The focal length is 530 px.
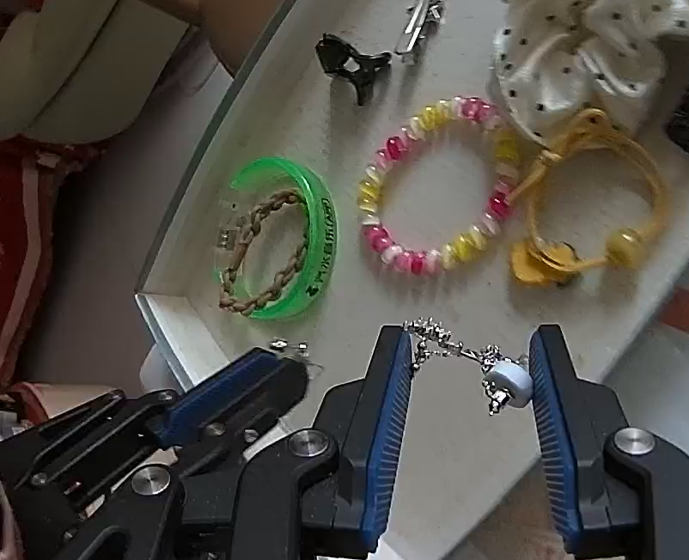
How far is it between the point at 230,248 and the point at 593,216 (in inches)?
6.93

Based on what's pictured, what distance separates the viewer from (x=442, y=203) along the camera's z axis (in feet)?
0.67

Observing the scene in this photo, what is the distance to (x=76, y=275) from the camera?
5.379ft

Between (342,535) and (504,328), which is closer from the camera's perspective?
(342,535)

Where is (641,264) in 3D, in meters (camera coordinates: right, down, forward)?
(0.099, -0.003, 0.157)

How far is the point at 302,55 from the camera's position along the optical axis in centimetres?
25.1

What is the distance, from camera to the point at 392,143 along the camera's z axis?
0.685ft

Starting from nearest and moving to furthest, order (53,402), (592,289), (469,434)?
(592,289), (469,434), (53,402)

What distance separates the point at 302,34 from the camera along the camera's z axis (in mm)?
244

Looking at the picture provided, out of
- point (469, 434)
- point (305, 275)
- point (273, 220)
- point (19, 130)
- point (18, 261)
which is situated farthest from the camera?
point (18, 261)

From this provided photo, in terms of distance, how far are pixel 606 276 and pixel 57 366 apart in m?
2.00

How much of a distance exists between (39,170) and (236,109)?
4.908ft

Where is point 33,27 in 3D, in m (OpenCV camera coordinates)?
(-0.832, -0.578, 1.058)

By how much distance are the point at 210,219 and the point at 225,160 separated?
3.5 cm

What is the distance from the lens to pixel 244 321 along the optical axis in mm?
274

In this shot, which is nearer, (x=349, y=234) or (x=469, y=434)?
(x=469, y=434)

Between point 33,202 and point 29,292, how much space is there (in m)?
0.40

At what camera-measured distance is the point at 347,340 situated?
0.23 m

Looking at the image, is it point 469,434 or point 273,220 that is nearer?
point 469,434

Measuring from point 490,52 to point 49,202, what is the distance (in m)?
1.68

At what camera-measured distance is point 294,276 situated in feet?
0.82

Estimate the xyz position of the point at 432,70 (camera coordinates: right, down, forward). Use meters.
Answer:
(0.035, -0.089, 0.210)

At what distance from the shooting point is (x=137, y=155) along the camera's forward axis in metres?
1.45
